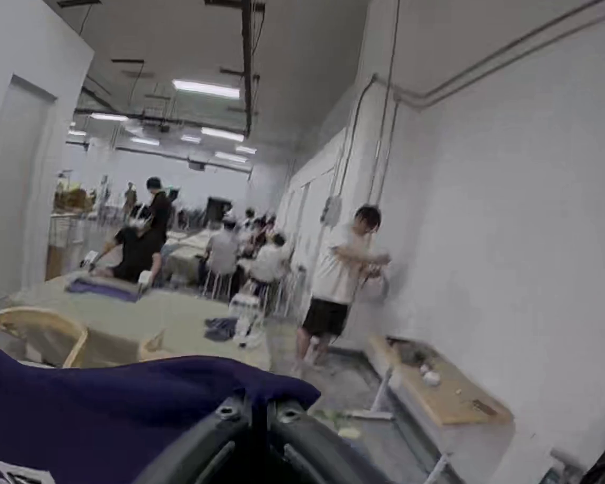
Question: How far does the camera sit from pixel x=503, y=410? Measure in cm. Use a full sentence.
Answer: The distance from the camera to pixel x=503, y=410 is 132 cm.

Question: Could you estimate how far pixel x=468, y=296 is from the camera? Measure in cm. Use a full sentence.
Answer: The camera is separated from pixel x=468, y=296 by 195 cm.

Question: Let me check the distance from pixel x=503, y=410 to pixel x=468, y=296. Measure in cm. Tell me briefly.
Answer: Straight-line distance, pixel x=503, y=410 to pixel x=468, y=296: 85 cm.

Question: camera to pixel x=407, y=336 distance pls
Measure in cm. Use a full sentence.
Answer: The image puts pixel x=407, y=336 at a depth of 253 cm.

